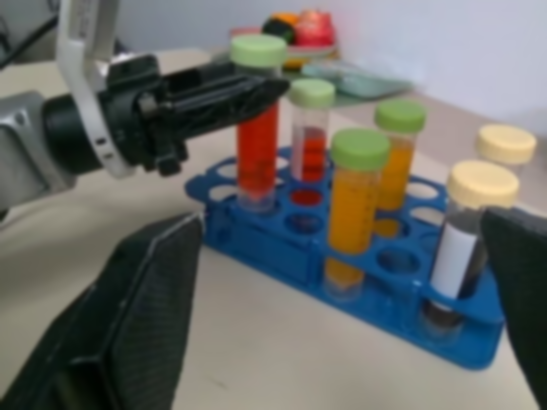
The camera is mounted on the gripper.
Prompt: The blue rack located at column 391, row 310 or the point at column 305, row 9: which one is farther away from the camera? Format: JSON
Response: {"estimate": "point at column 305, row 9"}

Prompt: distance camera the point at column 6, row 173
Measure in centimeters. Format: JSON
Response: {"estimate_cm": 24.5}

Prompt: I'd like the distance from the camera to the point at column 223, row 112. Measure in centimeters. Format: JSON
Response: {"estimate_cm": 25.1}

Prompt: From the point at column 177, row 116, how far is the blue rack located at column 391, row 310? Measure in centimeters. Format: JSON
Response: {"estimate_cm": 17.6}

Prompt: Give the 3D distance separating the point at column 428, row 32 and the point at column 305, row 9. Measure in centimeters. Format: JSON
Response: {"estimate_cm": 27.8}

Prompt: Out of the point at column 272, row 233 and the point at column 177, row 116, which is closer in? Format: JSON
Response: {"estimate": "point at column 177, row 116"}

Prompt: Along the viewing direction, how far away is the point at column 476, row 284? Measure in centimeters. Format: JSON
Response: {"estimate_cm": 24.7}

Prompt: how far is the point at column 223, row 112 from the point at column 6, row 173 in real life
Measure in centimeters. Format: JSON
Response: {"estimate_cm": 12.1}

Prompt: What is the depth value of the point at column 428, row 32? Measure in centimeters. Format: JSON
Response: {"estimate_cm": 66.4}

